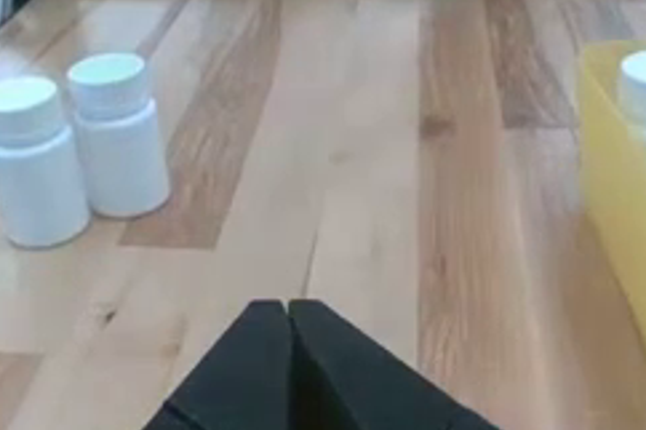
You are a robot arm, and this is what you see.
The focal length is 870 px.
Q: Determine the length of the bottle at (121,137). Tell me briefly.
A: It comes to about 7.6 cm.
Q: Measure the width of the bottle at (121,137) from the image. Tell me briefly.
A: 3.7 cm or so.
